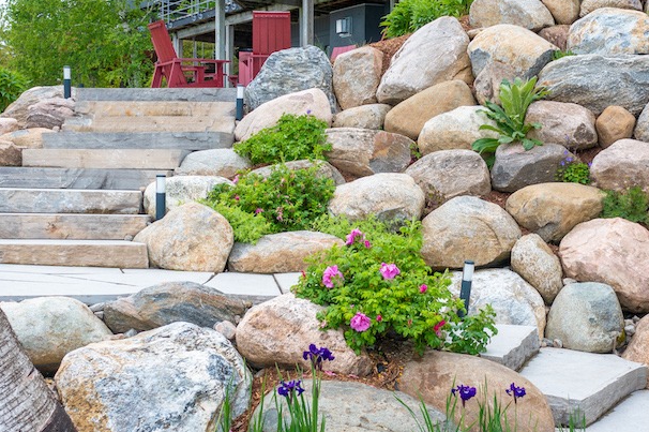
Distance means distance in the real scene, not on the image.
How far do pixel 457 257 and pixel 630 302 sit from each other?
1346mm

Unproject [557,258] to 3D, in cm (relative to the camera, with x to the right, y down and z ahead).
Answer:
(184, 34, 614)

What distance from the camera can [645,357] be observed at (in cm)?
541

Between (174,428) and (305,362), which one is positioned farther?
(305,362)

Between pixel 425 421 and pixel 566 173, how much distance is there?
417 centimetres

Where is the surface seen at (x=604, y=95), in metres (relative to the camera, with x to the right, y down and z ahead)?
(2.60, -1.11, 7.25)

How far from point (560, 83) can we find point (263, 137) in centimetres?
286

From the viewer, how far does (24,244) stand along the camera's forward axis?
5741mm

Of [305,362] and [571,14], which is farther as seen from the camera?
[571,14]

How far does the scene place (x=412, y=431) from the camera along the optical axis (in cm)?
314

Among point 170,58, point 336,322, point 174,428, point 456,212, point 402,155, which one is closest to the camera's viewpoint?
point 174,428

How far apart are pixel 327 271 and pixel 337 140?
379 centimetres

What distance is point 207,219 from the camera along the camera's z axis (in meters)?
5.59

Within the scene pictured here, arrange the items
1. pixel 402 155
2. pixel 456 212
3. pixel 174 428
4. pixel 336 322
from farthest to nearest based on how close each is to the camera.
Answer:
pixel 402 155 > pixel 456 212 > pixel 336 322 > pixel 174 428

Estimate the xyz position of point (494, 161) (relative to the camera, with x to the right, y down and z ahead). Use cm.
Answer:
(153, -49, 708)

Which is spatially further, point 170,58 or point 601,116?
point 170,58

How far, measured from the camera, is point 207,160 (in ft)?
25.7

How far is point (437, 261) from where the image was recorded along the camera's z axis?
6.20 m

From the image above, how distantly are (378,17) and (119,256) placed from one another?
13.3 metres

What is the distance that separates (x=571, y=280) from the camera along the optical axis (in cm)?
607

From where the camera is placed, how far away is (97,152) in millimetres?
8321

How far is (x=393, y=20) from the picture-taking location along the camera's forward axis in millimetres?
10192

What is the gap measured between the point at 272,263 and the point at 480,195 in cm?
223
